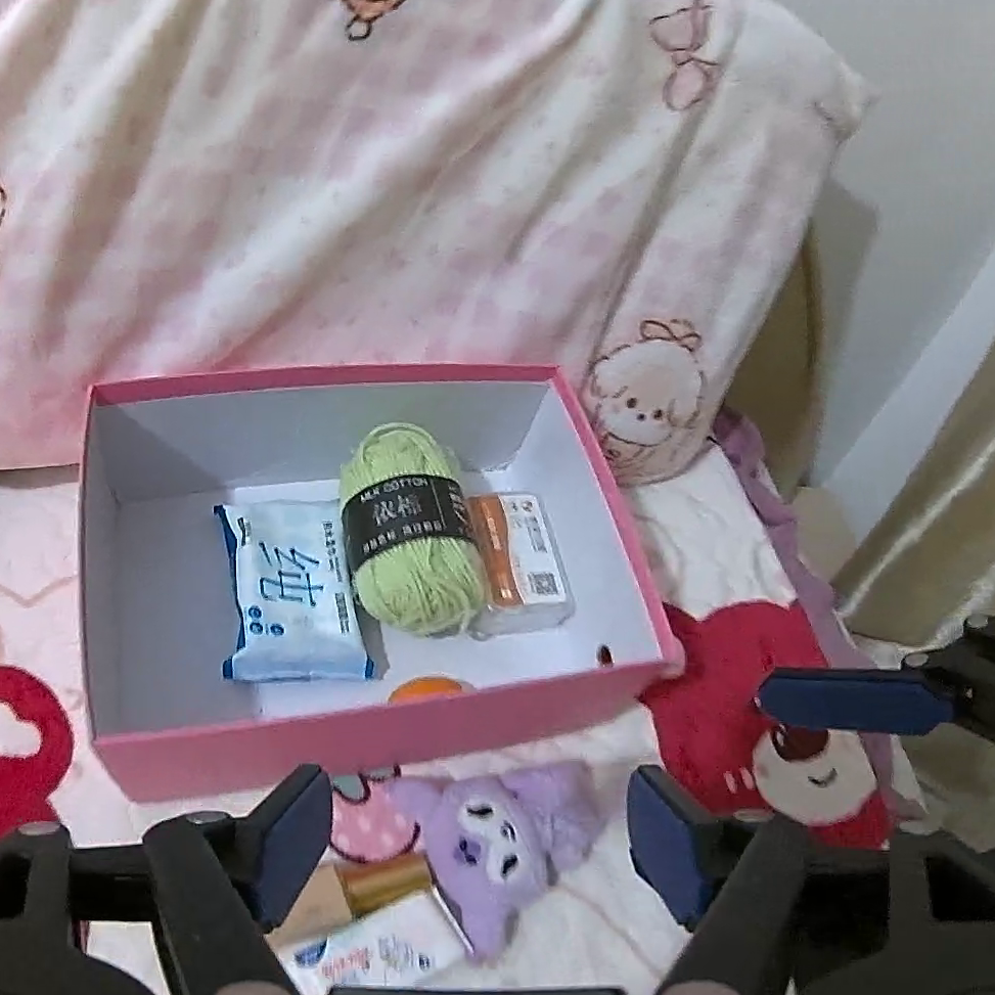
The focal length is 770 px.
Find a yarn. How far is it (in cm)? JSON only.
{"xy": [408, 554], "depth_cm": 40.9}
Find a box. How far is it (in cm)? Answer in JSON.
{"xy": [361, 742], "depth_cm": 36.0}
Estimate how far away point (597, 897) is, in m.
0.409
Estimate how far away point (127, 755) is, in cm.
29.7
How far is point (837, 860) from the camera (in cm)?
8.7
